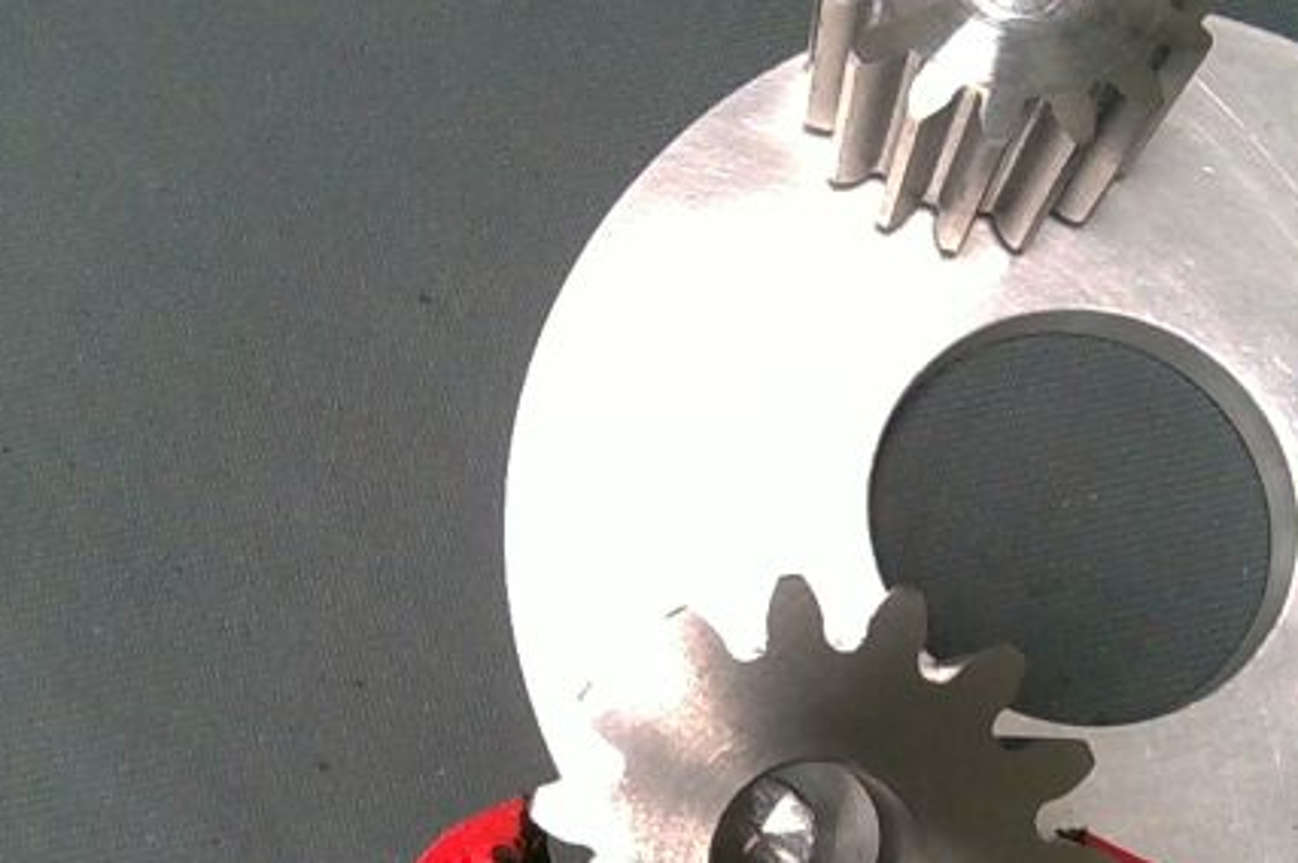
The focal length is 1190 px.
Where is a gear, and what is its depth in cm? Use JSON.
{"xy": [1013, 1], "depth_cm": 12.2}
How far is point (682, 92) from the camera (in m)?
0.157
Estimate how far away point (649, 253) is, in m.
0.145
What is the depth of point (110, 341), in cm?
15.1
